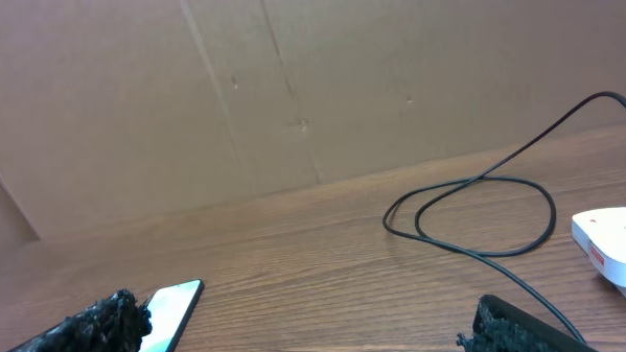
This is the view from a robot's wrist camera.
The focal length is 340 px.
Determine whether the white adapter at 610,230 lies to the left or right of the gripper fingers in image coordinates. Right.
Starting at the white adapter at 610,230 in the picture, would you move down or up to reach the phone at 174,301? Down.
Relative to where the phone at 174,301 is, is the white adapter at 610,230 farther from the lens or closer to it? Closer.
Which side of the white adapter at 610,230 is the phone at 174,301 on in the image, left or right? Left.
